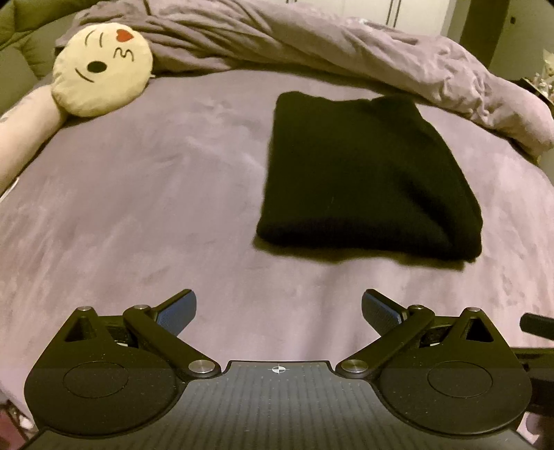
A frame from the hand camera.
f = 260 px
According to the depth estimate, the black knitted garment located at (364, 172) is 11 in from the camera.
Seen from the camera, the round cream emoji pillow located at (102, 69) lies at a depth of 16 in.
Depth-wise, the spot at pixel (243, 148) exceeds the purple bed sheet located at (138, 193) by 3 in.
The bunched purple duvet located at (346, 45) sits 19 in from the camera.
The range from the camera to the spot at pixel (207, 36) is 21 in.
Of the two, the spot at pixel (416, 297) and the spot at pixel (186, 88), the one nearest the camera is the spot at pixel (416, 297).
